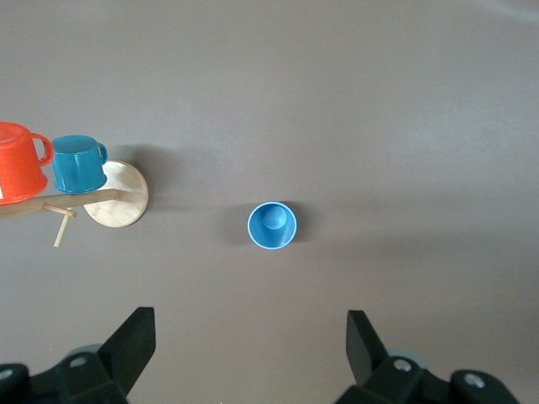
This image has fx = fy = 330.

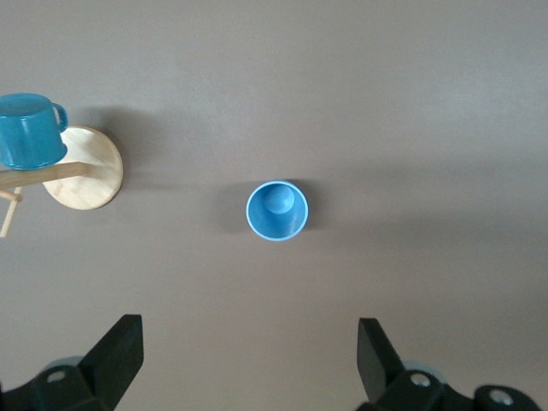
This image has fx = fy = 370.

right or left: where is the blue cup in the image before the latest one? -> left
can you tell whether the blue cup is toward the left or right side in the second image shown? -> left
